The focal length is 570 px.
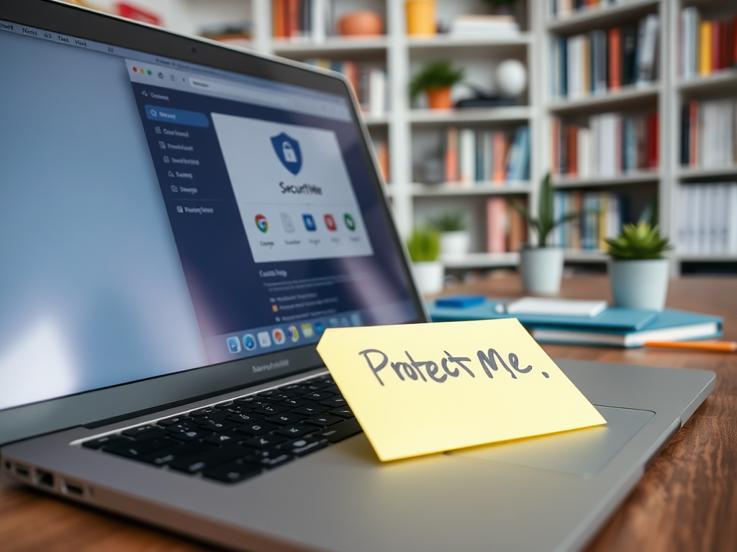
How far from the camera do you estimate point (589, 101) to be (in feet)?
8.34

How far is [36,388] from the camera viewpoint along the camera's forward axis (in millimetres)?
353

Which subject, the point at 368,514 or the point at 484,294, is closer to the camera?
the point at 368,514

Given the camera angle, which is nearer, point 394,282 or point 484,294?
point 394,282

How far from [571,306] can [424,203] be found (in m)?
2.22

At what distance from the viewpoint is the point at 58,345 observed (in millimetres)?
368

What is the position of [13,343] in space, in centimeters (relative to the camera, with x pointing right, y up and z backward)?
(-22, -4, -35)

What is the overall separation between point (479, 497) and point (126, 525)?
0.55ft

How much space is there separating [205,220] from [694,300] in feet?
3.22

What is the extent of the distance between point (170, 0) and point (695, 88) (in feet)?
7.92

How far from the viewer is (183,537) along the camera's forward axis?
0.85 feet

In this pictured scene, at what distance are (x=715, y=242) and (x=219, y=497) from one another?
2.56 metres

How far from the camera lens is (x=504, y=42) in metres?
2.64

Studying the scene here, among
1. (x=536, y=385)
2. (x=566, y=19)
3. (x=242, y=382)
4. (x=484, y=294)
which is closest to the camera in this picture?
(x=536, y=385)

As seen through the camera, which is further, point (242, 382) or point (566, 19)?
point (566, 19)

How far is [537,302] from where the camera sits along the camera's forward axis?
0.86m

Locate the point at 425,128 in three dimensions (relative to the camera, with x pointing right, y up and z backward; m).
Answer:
(0.30, 0.77, -2.95)

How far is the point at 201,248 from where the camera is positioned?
0.47 meters

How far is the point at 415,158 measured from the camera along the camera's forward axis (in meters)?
3.00

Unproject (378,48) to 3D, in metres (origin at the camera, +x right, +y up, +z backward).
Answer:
(0.05, 1.06, -2.66)

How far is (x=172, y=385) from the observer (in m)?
0.42

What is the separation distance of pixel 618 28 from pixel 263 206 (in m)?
2.66

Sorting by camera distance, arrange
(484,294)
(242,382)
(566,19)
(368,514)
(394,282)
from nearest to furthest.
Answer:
(368,514) < (242,382) < (394,282) < (484,294) < (566,19)
